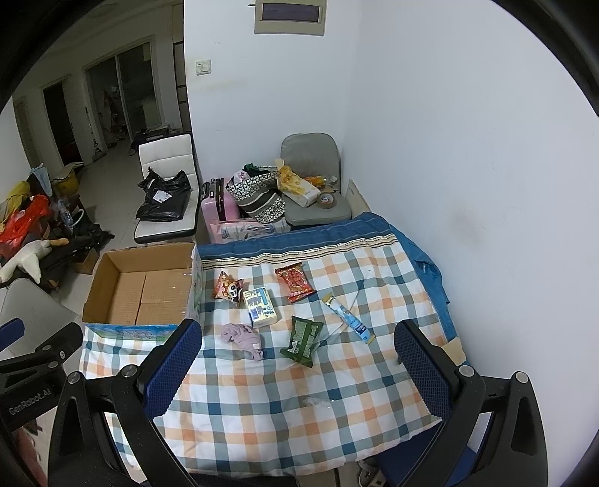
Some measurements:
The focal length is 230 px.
(1) Would a 0.12 feet slot accommodate the box at 261,310 widthwise? Answer yes or no.
Solution: no
(2) How long would a straight line from the box at 261,310 to the pink suitcase at 219,205 be?
Solution: Straight line: 3.0 feet.
(3) Which one is closer to the lens, the grey chair seat at 296,215 or the box at 261,310, in this image?
Solution: The box is nearer the lens.
(4) What's the distance from my viewpoint to the pink suitcase at 219,205?
Solution: It's about 4.1 feet away.
